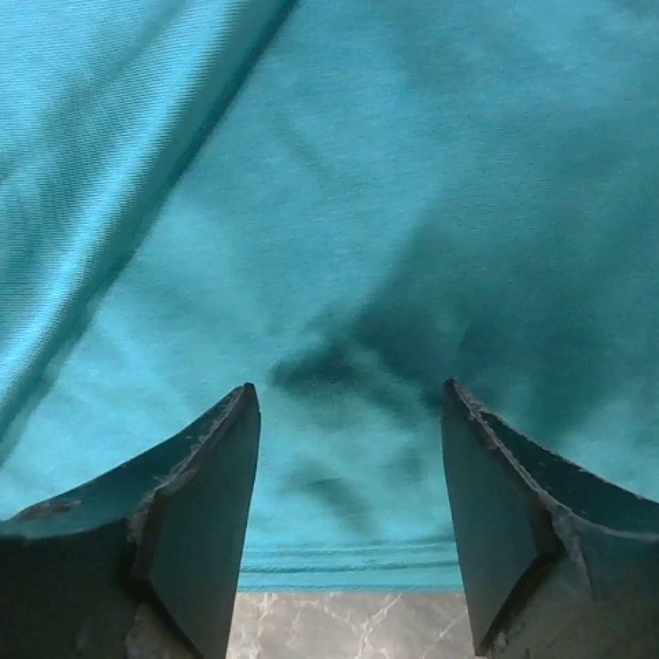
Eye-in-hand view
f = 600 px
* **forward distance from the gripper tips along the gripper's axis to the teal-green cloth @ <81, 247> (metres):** 0.034
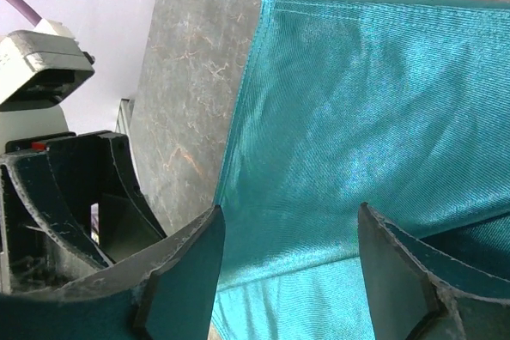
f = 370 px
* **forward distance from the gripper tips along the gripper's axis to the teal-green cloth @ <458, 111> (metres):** 0.015
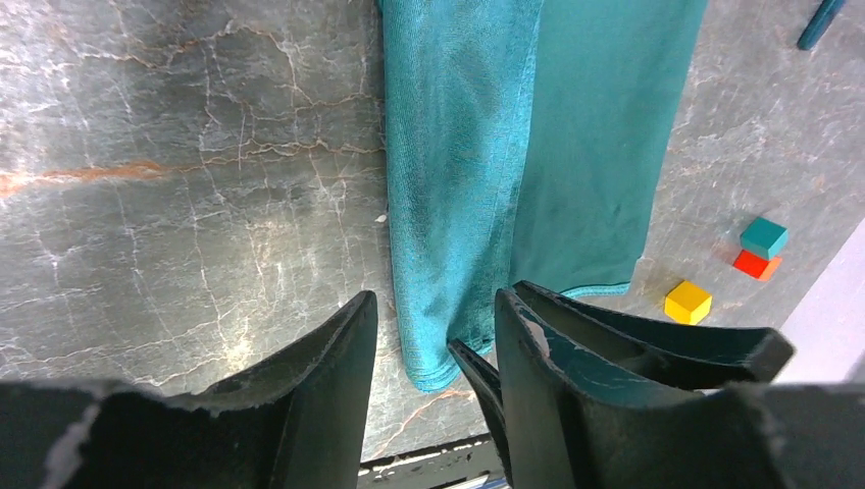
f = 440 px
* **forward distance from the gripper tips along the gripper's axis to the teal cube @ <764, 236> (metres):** 0.171
